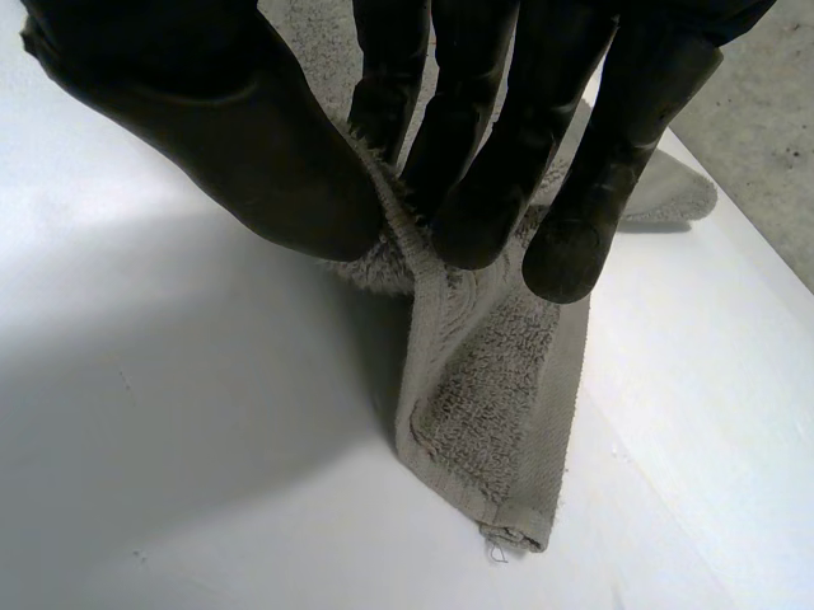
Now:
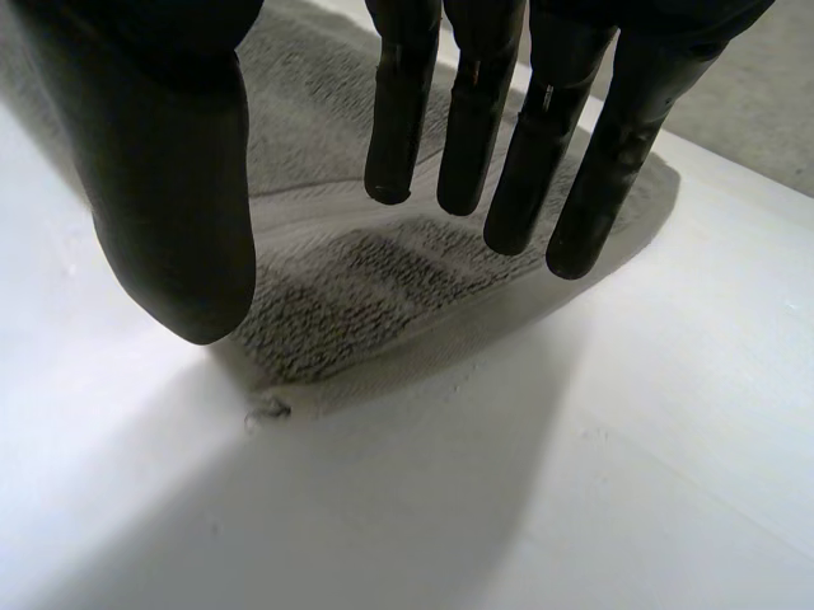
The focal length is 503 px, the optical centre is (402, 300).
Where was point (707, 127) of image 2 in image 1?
[794, 242]
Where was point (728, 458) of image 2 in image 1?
[706, 515]
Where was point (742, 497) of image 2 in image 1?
[705, 546]
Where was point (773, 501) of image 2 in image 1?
[726, 559]
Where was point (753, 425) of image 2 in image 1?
[733, 502]
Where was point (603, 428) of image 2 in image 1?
[627, 454]
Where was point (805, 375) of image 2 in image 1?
[787, 485]
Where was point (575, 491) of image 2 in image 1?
[596, 487]
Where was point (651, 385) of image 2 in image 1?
[671, 439]
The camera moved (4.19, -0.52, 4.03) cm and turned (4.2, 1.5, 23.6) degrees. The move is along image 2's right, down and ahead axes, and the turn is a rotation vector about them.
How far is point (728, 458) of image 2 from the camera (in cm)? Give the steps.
Same point in image 1: (706, 515)
Lens distortion: small
With the camera's turn undone = (706, 515) rotated by (-4.2, -1.5, -23.6) degrees = (764, 414)
Parallax in y = 414 - 458 = -44 px
Pixels from centre = 414 - 300 = 114 px
Depth = (focal length * move down - pixels from centre * move ahead) / parallax = (503 * (-0.52) - 114 * 4.03) / (-44) = (-261.56 - 459.42) / (-44) = -720.98 / (-44) = 16.4 cm
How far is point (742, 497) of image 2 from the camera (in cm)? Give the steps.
Same point in image 1: (705, 546)
Lens distortion: small
With the camera's turn undone = (705, 546) rotated by (-4.2, -1.5, -23.6) degrees = (777, 444)
Parallax in y = 444 - 497 = -53 px
Pixels from centre = 444 - 300 = 144 px
Depth = (focal length * move down - pixels from centre * move ahead) / parallax = (503 * (-0.52) - 144 * 4.03) / (-53) = (-261.56 - 580.32) / (-53) = -841.88 / (-53) = 15.9 cm
